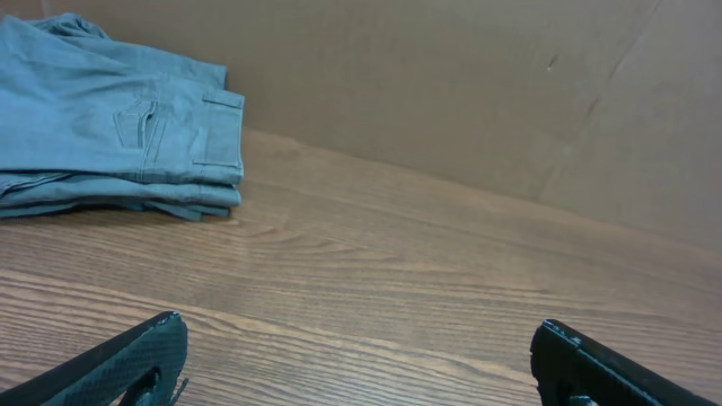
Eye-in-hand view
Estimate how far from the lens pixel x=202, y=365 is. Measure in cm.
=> 24.8cm
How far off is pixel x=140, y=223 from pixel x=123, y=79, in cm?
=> 22.1cm
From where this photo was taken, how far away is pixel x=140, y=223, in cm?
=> 34.4cm
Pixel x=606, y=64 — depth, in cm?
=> 54.0cm
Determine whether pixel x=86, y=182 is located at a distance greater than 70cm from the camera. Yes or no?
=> No
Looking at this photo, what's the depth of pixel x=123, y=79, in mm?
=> 450mm
